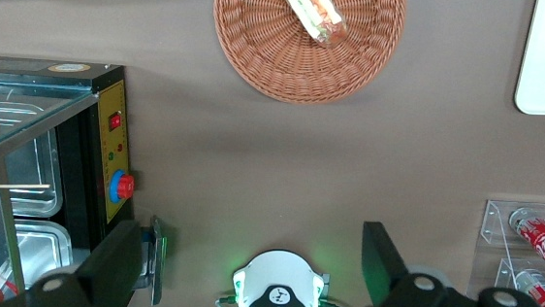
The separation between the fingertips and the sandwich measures 42.3 cm.
